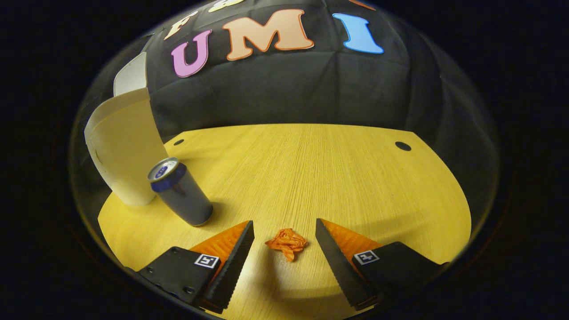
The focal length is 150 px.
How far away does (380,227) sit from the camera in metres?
0.153

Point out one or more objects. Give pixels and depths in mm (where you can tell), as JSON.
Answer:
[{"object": "bin", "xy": [124, 151]}, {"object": "blue-topped pop can", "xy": [181, 192], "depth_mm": 150}, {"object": "desk", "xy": [320, 178], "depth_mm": 251}, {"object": "small crumpled orange paper", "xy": [287, 242], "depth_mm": 157}]

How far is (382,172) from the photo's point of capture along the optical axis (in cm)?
23.9

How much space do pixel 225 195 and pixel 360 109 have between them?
1.745ft

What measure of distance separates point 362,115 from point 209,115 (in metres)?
0.654

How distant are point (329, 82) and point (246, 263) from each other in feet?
1.905

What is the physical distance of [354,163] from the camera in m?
0.271

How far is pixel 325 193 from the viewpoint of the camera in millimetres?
222

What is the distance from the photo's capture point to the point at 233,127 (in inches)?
21.26

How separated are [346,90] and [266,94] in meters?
0.295

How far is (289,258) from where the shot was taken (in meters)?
0.141

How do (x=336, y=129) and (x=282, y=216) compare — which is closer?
(x=282, y=216)

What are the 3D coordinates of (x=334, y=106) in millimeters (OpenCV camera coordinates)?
(200, -277, 447)

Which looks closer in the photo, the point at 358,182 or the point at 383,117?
the point at 358,182

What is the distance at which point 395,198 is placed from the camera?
18.4cm

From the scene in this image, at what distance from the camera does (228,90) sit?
48.3 cm

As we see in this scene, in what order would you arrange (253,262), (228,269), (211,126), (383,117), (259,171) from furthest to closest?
(211,126) → (383,117) → (259,171) → (253,262) → (228,269)

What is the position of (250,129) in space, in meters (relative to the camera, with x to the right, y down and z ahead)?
(-0.095, -0.178, 0.487)
